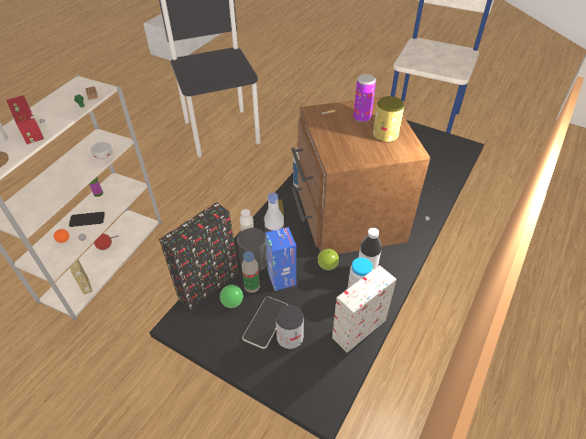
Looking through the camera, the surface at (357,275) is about 4.3 ft away.
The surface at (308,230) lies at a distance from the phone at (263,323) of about 1.3 ft.
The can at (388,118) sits 4.3 ft from the camera.
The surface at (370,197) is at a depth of 4.5 ft.
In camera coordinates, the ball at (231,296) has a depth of 4.4 ft.
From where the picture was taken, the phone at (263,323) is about 4.4 ft away.
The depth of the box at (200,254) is 4.2 ft.
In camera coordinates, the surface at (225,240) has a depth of 4.4 ft.
